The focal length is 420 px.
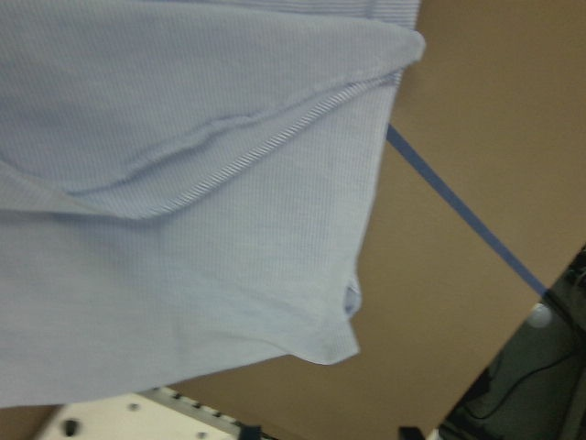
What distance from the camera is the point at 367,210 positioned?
0.259 meters

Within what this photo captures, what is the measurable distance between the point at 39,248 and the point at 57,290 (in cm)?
2.4

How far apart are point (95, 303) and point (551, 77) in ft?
1.013

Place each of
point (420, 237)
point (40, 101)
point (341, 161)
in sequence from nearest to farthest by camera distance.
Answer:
point (40, 101), point (341, 161), point (420, 237)

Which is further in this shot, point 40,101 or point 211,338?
point 211,338

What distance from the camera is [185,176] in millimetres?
213

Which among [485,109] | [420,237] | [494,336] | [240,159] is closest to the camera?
[240,159]

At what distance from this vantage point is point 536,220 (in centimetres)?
30.6

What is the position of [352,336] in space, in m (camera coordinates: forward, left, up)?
(0.282, -0.039, -0.079)

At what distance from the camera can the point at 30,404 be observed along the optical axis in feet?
0.782

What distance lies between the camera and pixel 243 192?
0.231 meters

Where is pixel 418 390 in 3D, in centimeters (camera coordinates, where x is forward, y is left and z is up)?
(33.2, -9.8, -13.4)

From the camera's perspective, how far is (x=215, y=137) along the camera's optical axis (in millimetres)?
214

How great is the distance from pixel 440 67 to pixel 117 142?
182 millimetres

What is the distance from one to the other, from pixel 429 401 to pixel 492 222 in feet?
0.503

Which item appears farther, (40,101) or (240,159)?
(240,159)

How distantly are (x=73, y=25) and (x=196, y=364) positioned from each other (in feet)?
0.634

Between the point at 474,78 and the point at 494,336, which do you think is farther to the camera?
the point at 494,336

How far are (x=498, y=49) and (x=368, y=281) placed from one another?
6.50 inches

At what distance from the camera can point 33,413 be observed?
0.847 ft

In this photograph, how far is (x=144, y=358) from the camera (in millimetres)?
250

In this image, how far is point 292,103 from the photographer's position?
0.214m

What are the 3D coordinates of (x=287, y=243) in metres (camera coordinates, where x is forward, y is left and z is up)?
(0.243, 0.004, -0.014)
